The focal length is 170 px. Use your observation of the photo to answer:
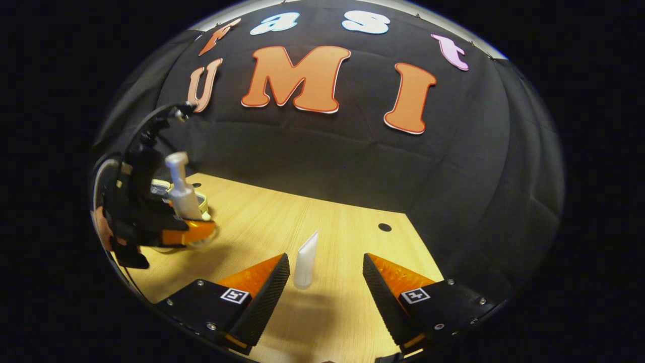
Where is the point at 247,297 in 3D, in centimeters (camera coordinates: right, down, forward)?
(-4.3, 7.1, 6.2)

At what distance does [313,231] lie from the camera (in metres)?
0.482

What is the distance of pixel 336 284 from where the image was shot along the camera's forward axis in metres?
0.306

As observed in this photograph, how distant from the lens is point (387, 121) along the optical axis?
0.464m

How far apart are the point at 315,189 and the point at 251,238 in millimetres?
340

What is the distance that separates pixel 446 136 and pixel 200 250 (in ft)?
2.937

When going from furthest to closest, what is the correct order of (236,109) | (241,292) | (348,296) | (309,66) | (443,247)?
(443,247), (236,109), (309,66), (348,296), (241,292)

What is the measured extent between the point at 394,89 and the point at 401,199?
491mm

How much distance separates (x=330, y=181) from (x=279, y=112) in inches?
13.74

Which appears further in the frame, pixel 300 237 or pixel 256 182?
pixel 256 182

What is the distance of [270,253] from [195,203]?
0.246m

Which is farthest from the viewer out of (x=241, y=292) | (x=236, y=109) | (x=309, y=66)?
(x=236, y=109)

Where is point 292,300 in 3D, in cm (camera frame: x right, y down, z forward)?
(-6.4, 26.2, 24.3)

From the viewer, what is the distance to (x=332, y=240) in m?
0.456

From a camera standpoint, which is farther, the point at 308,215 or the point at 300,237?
the point at 308,215

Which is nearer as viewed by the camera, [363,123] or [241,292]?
[241,292]

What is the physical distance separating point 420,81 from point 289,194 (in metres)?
0.735

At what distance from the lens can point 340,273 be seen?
342mm

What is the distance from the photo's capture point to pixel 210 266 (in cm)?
26.1

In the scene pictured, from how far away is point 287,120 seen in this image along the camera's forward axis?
0.506m

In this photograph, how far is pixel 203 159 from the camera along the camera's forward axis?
624 mm

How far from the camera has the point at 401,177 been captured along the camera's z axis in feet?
1.869

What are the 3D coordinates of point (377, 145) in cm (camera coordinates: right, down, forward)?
(18.6, -16.1, 51.9)
